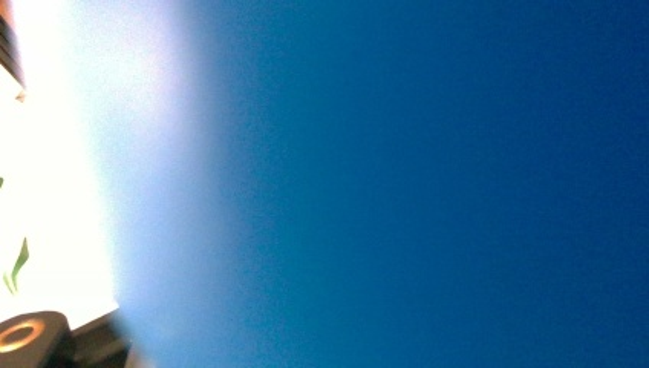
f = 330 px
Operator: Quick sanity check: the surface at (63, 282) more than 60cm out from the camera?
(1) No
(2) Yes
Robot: (1) No
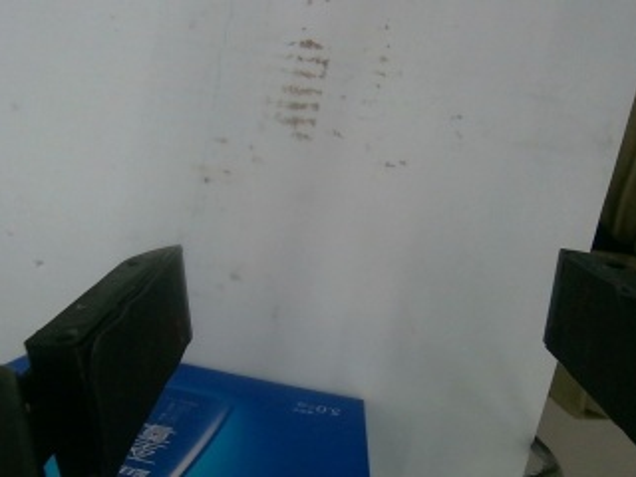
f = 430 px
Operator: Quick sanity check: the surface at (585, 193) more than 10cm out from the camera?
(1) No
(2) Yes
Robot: (2) Yes
